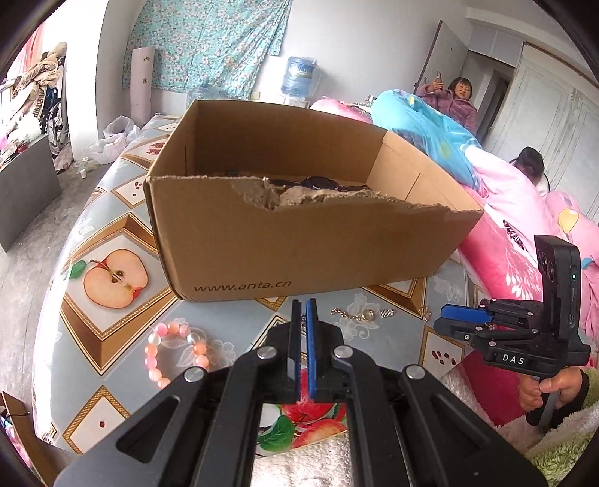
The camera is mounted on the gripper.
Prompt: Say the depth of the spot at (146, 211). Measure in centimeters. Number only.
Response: 22.4

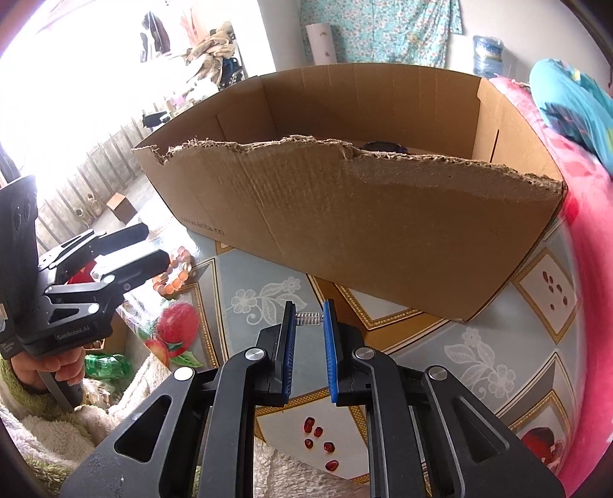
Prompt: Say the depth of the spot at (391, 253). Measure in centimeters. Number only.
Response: 11.0

